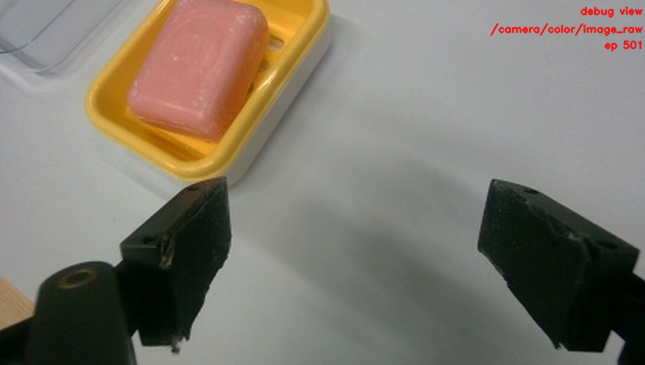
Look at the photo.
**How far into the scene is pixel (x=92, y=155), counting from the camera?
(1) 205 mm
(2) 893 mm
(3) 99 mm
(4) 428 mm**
(1)

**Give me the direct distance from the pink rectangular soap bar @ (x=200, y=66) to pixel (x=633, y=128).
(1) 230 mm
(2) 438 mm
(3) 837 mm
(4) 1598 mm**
(1)

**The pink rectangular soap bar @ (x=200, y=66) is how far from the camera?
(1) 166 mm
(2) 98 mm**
(1)

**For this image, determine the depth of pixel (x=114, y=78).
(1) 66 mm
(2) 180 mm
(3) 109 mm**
(2)

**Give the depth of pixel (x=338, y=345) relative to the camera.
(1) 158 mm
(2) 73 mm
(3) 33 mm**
(1)

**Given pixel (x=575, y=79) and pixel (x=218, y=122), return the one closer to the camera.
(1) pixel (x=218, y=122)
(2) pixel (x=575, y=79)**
(1)

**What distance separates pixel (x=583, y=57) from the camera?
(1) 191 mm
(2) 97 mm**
(1)

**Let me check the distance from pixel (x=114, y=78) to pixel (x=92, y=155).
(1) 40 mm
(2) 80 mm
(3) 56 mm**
(3)

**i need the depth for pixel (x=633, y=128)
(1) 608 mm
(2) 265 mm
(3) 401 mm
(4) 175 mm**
(4)

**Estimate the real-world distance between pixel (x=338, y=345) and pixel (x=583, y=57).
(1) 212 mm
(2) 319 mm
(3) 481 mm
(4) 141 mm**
(1)

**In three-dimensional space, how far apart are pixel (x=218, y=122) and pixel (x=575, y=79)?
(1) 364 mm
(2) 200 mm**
(2)

